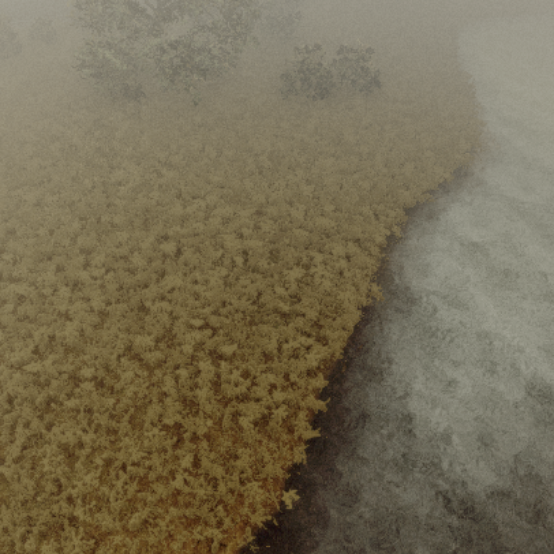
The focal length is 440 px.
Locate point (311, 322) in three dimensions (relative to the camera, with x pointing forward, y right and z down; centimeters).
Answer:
(1553, 113, 148)

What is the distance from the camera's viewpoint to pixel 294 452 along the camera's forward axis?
1276cm

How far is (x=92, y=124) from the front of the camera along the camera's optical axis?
23405 millimetres

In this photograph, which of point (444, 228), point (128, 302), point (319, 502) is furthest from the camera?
point (444, 228)

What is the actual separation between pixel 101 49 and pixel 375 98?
18.4 m

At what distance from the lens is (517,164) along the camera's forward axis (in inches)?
1038

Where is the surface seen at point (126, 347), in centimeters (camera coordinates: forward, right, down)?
(1421, -495, 222)

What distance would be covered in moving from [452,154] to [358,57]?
9.55 meters

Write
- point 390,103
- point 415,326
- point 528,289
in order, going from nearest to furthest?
1. point 415,326
2. point 528,289
3. point 390,103

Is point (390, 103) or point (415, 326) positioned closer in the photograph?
point (415, 326)

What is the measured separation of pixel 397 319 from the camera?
16.8 metres

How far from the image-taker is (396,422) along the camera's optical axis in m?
14.0

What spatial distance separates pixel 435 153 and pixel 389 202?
6.66 metres

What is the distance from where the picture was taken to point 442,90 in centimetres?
3251

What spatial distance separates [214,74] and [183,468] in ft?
76.9

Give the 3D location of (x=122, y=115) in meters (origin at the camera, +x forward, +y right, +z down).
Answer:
(24.50, -9.32, -9.74)

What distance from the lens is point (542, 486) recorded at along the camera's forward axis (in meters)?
13.3

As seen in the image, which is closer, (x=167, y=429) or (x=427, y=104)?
(x=167, y=429)

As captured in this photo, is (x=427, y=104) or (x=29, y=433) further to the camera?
(x=427, y=104)

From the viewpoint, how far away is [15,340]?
13.6m

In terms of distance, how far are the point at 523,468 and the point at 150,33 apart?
27402 millimetres

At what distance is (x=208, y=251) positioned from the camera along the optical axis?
17.2 m

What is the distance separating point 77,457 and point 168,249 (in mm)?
7997
